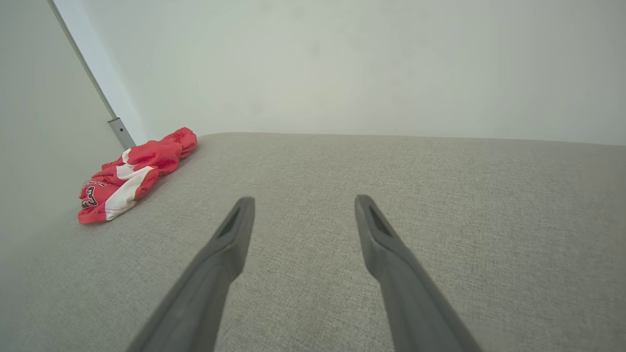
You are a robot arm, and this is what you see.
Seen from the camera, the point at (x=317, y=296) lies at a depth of 17.2 centimetres.
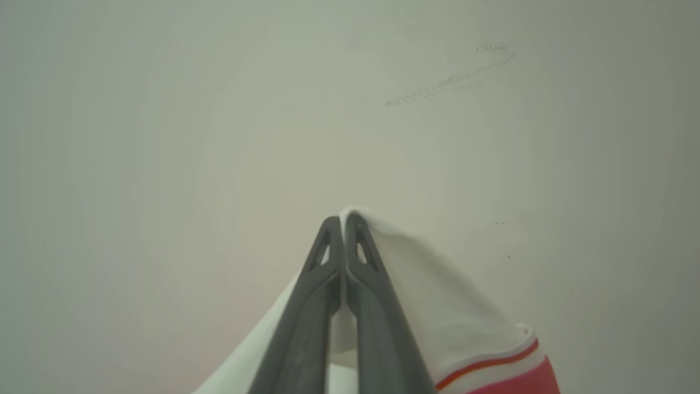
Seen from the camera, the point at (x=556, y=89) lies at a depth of 25.3 centimetres.
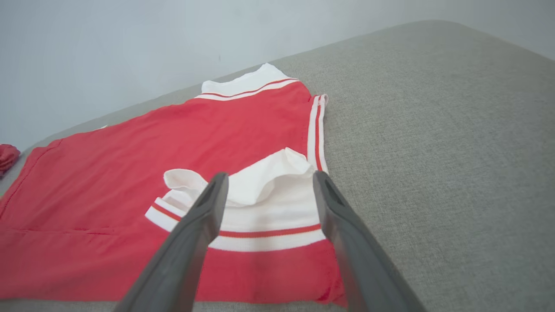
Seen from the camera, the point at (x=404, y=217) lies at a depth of 14.0 centimetres.
